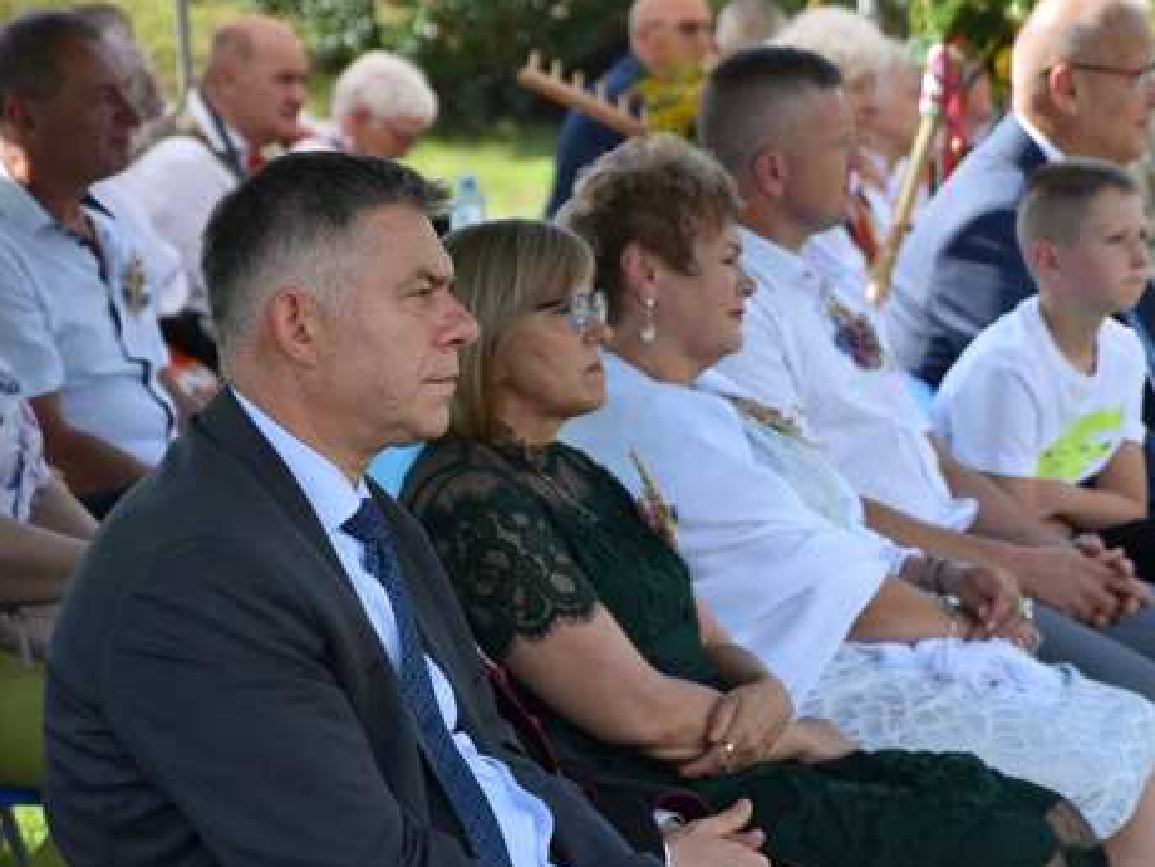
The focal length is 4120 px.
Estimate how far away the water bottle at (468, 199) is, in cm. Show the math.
Edges: (468, 175), (468, 226)
Real span ≈ 14.1 cm
Apparent span = 226 - 175 = 51 px
Distance = focal length × real span / apparent span = 4120 × 14.1 / 51 = 1139.1 cm
